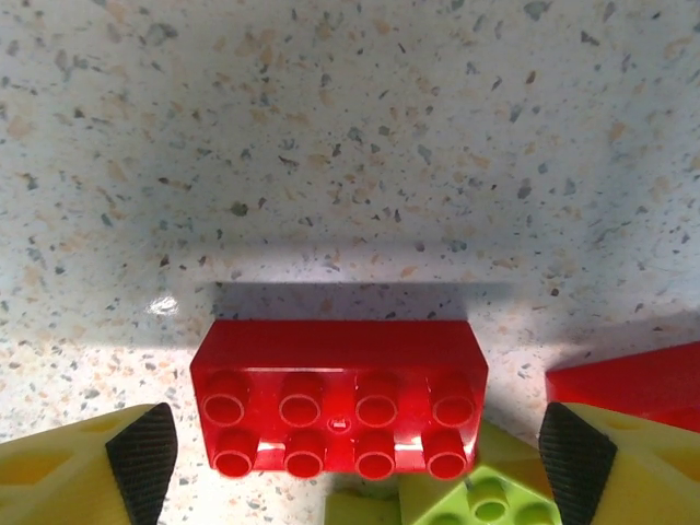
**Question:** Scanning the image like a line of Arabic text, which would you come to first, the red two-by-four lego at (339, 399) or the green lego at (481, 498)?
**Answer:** The green lego

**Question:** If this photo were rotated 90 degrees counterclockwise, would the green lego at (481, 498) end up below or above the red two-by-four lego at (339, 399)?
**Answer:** Above

